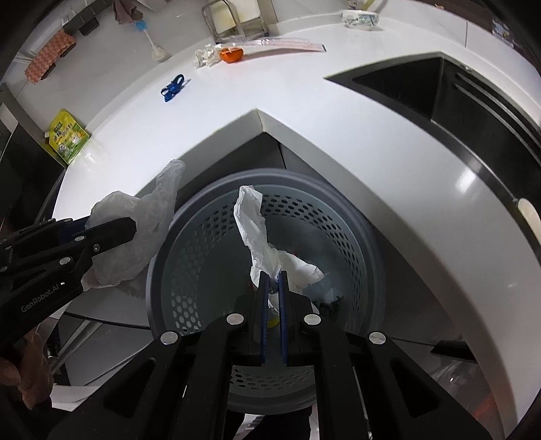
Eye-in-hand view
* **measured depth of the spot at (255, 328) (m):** 0.075
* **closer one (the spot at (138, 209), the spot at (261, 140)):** spot at (138, 209)
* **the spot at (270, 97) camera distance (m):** 0.200
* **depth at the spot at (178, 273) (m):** 0.261
